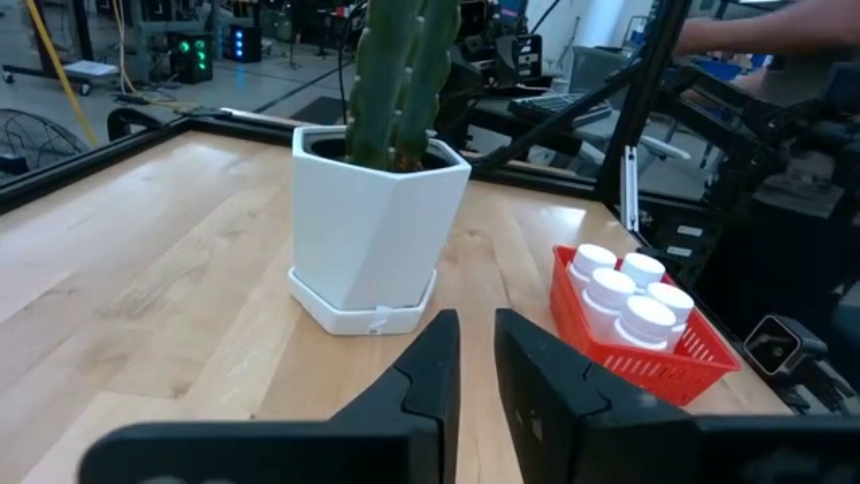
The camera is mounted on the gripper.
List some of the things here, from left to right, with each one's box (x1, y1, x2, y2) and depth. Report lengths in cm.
- black computer tower: [169, 32, 212, 85]; 355.3 cm
- black computer tower: [223, 26, 262, 63]; 426.1 cm
- white plant saucer: [288, 268, 437, 336]; 35.0 cm
- white plant pot: [292, 126, 470, 335]; 30.5 cm
- black keyboard: [508, 94, 611, 129]; 100.2 cm
- red plastic basket: [551, 246, 739, 406]; 34.1 cm
- white bottle: [567, 243, 617, 293]; 39.1 cm
- gray office chair: [570, 46, 692, 176]; 190.6 cm
- white bottle: [582, 268, 636, 340]; 34.9 cm
- white bottle: [607, 296, 676, 352]; 32.5 cm
- white bottle: [621, 253, 665, 294]; 39.1 cm
- white bottle: [646, 282, 695, 352]; 34.4 cm

